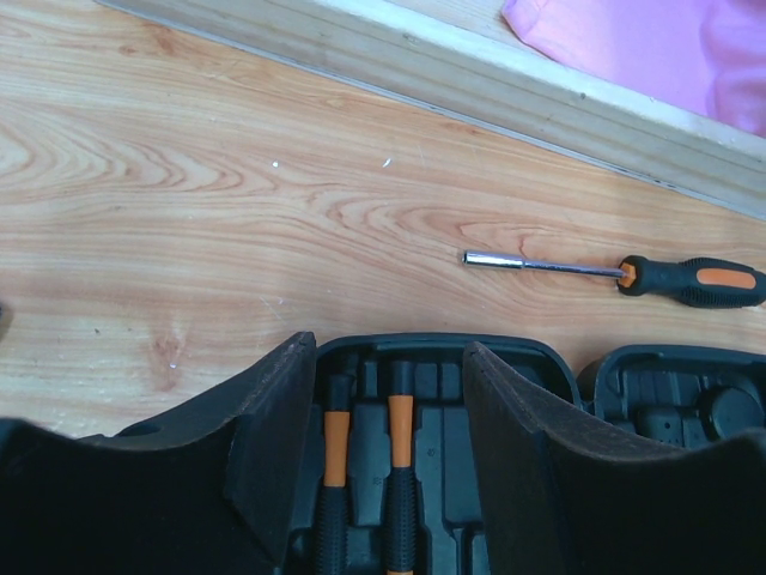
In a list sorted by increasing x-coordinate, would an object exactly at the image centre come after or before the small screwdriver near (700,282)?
before

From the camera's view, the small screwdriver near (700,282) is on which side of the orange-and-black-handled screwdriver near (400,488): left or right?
right

